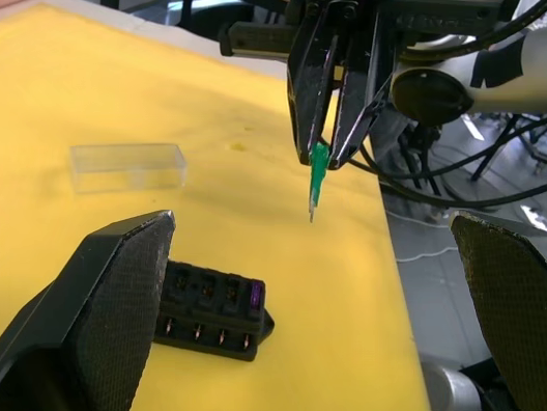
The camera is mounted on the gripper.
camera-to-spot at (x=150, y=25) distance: 27 inches
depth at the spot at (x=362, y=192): 17 inches
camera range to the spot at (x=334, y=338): 11 inches
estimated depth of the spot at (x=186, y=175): 15 inches
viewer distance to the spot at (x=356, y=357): 11 inches
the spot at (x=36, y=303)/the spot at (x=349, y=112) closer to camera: The spot at (x=36, y=303)
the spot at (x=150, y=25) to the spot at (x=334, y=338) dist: 24 inches
